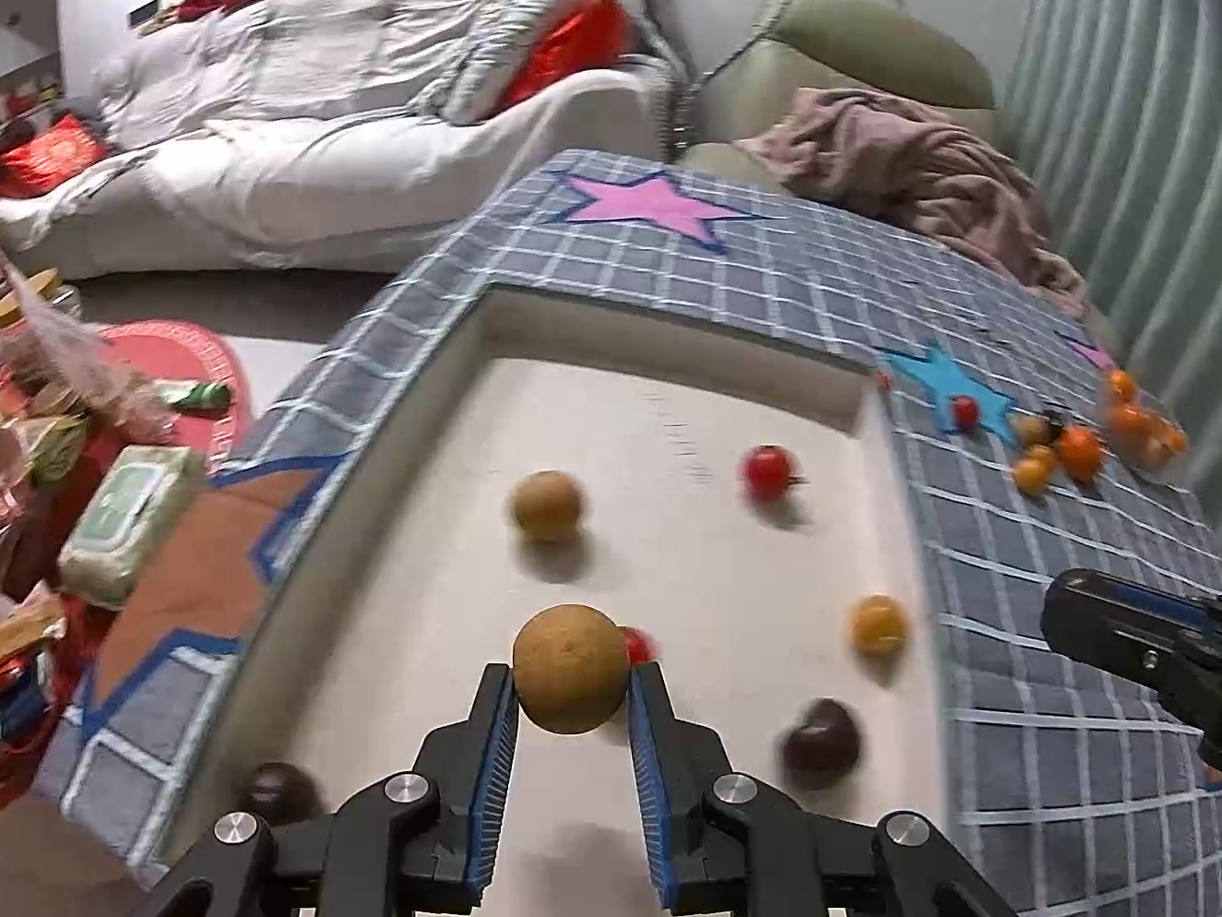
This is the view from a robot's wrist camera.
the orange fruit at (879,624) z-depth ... 18.1 centimetres
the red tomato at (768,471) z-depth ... 22.0 centimetres
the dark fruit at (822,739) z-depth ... 14.8 centimetres
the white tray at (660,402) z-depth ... 26.9 centimetres
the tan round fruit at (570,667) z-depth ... 10.8 centimetres
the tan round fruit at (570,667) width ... 2.4 centimetres
